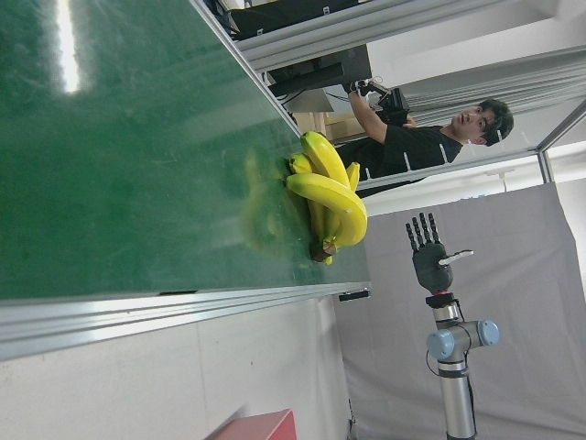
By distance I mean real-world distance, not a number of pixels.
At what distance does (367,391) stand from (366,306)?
1.029ft

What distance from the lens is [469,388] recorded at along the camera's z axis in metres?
1.009

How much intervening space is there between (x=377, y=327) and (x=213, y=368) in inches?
40.42

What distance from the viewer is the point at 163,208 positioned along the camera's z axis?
9.78 inches

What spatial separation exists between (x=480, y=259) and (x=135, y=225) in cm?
154.2

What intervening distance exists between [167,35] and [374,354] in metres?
1.488

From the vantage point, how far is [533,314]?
1469 mm

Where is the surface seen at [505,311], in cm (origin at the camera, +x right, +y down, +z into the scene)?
(74.9, 32.3, 149.6)

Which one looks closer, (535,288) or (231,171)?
(231,171)

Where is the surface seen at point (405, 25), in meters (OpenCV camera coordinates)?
(0.175, -0.309, 0.670)

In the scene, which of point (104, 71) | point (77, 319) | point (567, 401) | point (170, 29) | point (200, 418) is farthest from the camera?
point (567, 401)

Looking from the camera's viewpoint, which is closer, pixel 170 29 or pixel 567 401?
pixel 170 29

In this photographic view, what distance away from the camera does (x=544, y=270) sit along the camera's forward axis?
1483mm

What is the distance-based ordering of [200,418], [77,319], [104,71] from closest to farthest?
[77,319]
[104,71]
[200,418]

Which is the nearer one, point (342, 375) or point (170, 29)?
point (170, 29)

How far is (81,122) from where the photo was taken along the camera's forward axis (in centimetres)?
20.2

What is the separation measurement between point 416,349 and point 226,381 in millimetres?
1020

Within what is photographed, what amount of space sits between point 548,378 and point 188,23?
159.2 cm

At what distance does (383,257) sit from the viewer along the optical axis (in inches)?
64.09

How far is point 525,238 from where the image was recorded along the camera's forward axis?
152.1cm

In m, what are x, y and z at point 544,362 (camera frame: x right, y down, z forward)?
(0.851, 0.485, 1.434)

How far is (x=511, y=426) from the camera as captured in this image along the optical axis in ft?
4.712

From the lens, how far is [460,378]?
100.9 centimetres
